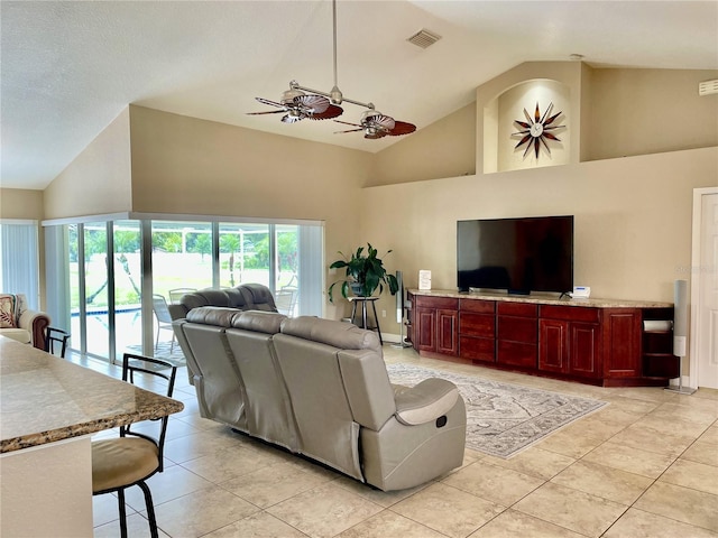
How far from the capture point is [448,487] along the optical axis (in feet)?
10.7

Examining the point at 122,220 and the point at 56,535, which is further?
the point at 122,220

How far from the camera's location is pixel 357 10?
198 inches

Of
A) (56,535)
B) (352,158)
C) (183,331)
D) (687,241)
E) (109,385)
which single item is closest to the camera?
(56,535)

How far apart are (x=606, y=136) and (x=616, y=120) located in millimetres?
209

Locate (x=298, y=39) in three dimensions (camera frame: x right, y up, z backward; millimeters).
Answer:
(-624, 2386, -5285)

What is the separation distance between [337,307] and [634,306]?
4.57 meters

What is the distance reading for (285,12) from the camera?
15.8 ft

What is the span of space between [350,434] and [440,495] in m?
0.69

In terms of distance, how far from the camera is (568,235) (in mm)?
6004

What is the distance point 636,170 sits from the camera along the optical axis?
5746mm

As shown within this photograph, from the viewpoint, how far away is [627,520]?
111 inches

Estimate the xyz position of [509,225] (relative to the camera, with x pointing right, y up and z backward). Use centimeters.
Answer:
(193, 55, -650)

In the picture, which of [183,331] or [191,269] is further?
[191,269]

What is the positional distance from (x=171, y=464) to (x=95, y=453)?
165cm

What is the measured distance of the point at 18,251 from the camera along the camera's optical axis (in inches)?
303

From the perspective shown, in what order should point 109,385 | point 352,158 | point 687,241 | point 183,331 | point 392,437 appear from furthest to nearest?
1. point 352,158
2. point 687,241
3. point 183,331
4. point 392,437
5. point 109,385

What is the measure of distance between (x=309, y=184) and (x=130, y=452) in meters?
6.26

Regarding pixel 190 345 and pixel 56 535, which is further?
pixel 190 345

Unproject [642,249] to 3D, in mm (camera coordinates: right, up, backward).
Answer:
(3216, 223, -5770)

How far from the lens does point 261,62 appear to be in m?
5.55

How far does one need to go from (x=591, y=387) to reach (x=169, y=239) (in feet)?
17.5

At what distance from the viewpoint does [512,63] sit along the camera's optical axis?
21.7 ft
